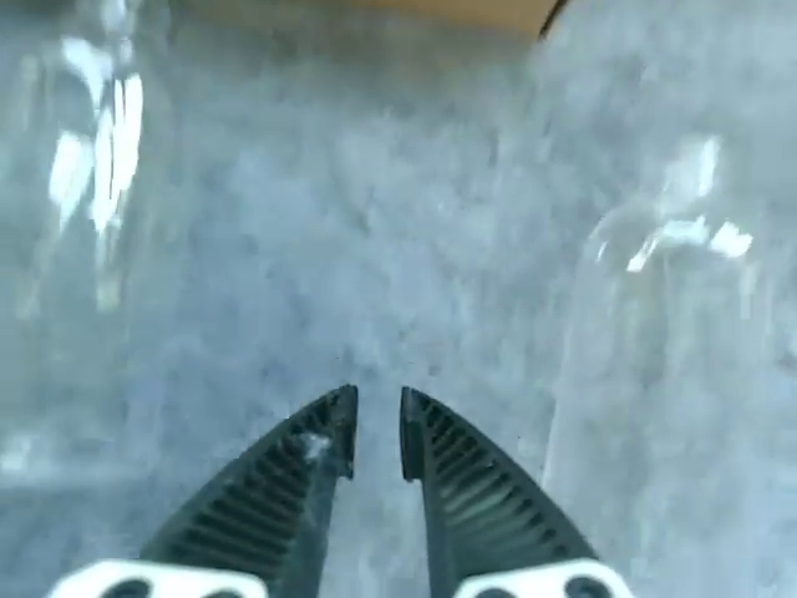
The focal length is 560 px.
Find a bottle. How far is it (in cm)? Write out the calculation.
Position in the image: (654, 441)
Endpoints: (563, 361), (764, 370)
Size in the image = sqrt((764 - 563)^2 + (370 - 361)^2) = 201 px
True size: about 5.5 cm
Depth = focal length * true size / size in the image = 560 * 5.5 / 201 = 15.3 cm
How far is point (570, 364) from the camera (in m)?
0.145
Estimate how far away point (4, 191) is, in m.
0.134
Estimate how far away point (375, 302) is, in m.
0.141
